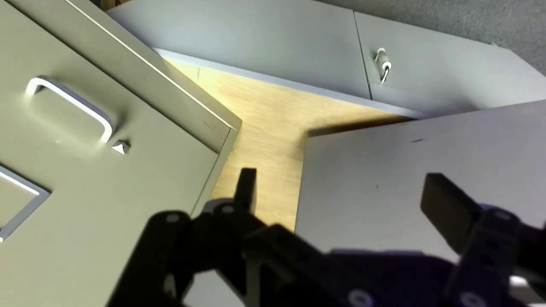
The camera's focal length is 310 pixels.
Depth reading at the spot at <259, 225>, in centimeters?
11.5

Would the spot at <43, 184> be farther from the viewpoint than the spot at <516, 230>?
Yep.

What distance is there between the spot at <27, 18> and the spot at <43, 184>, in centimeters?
25.3

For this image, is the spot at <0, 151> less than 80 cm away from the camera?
Yep.

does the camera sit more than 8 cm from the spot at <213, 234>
Yep.

